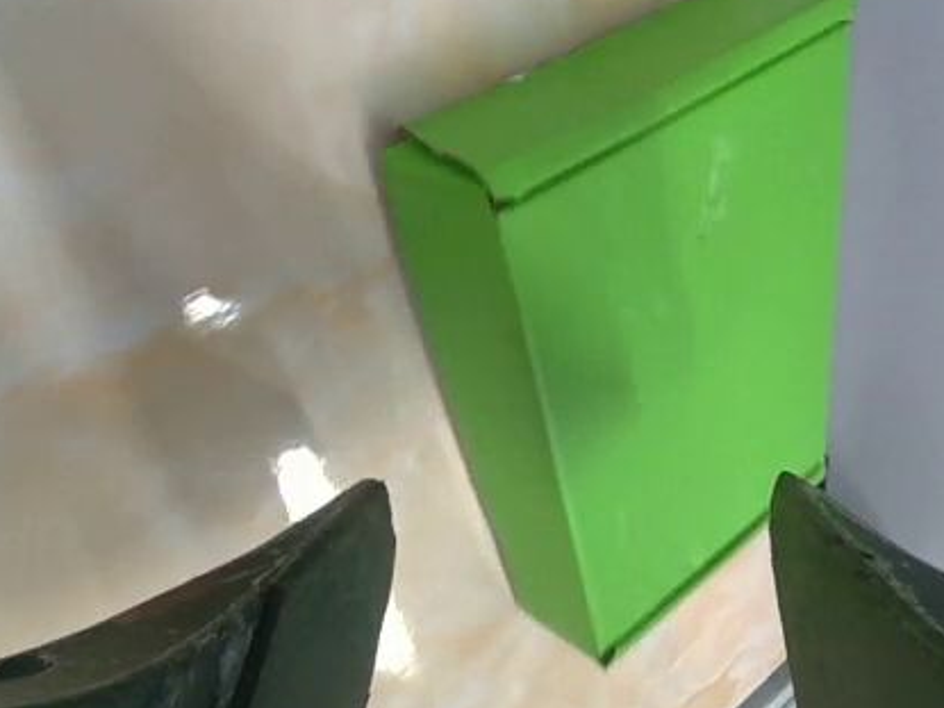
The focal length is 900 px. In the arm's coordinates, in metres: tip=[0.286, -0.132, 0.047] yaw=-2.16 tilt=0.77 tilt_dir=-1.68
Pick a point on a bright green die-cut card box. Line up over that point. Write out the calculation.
Bright green die-cut card box: at (617, 217)
Going straight down, the gripper lands at: (526, 452)
Offset right in the picture ≈ 0.014 m
Offset up in the picture ≈ 0.044 m
Picture right, in the arm's axes = (cos(yaw), sin(yaw)) = (cos(-2.16), sin(-2.16)) = (-0.556, -0.831)
Picture up, in the arm's axes = (-sin(yaw), cos(yaw)) = (0.831, -0.556)
Move = offset right * picture right + offset up * picture up = 0.014 * (-0.556, -0.831) + 0.044 * (0.831, -0.556) = (0.029, -0.036) m
Target = tip + move = (0.286, -0.132) + (0.029, -0.036) = (0.315, -0.168) m
Length of the move = sqrt(0.029^2 + (-0.036)^2) = 0.046 m
Already lined up (within 0.02 m)? 0.046 >= 0.02, so no
